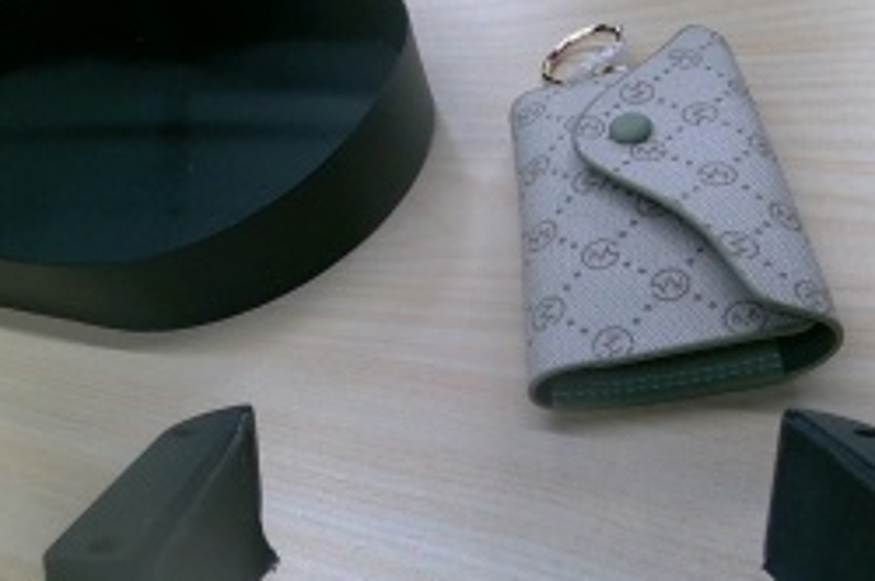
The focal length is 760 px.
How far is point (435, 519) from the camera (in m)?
0.172
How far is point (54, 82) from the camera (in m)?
0.351
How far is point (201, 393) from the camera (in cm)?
21.4
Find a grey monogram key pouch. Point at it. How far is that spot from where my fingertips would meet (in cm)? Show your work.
Where the fingertips would meet: at (506, 449), depth ≈ 11.2 cm
Grey monogram key pouch: at (677, 292), depth ≈ 16.3 cm
Ahead = object depth - fingertip depth = 16.3 - 11.2 = 5.1 cm
Right of the fingertips ≈ 4.1 cm
Down from the fingertips ≈ -3.1 cm
Distance = sqrt(ahead^2 + right^2 + down^2) = sqrt(5.1^2 + 4.1^2 + (-3.1)^2) = 7.2 cm
